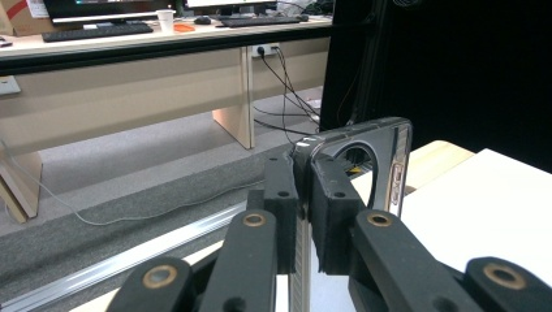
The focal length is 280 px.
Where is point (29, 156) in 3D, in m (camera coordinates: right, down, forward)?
(-1.379, 0.002, 1.567)

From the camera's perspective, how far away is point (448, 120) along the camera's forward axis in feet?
3.930

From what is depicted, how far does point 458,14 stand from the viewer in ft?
3.427

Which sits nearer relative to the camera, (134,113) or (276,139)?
(134,113)

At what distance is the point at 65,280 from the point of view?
1090 millimetres

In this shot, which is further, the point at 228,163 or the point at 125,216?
the point at 228,163

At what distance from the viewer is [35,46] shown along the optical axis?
1128 millimetres

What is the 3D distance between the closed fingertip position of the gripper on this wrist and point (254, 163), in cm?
164.1

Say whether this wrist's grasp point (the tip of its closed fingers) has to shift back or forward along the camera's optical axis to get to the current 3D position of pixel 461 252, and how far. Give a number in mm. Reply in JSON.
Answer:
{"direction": "forward", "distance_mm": 268}

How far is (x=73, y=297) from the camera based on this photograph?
3.477ft

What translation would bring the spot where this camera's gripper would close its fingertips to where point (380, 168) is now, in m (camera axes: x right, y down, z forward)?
(0.047, -0.001, 0.037)

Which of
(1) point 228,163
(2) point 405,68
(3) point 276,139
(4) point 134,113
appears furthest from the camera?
(3) point 276,139

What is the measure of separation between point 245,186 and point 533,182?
123.5 centimetres

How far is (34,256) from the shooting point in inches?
46.59

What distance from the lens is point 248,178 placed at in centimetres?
161.8

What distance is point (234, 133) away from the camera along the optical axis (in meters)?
1.966

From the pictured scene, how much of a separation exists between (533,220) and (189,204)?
1317 millimetres

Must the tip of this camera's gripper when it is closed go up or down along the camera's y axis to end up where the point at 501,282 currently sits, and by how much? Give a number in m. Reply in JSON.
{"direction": "down", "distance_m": 0.016}

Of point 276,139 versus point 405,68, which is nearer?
point 405,68

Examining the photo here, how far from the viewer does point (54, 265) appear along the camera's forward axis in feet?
3.773

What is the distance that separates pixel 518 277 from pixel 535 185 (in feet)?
2.014

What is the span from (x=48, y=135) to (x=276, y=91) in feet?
3.870

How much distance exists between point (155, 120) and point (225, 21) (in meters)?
0.667

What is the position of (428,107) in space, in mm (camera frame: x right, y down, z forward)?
(685, -220, 1256)

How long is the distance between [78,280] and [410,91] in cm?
161.8

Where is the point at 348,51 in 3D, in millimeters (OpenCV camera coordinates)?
(360, -522, 1398)

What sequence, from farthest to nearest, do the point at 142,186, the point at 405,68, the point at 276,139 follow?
1. the point at 276,139
2. the point at 142,186
3. the point at 405,68
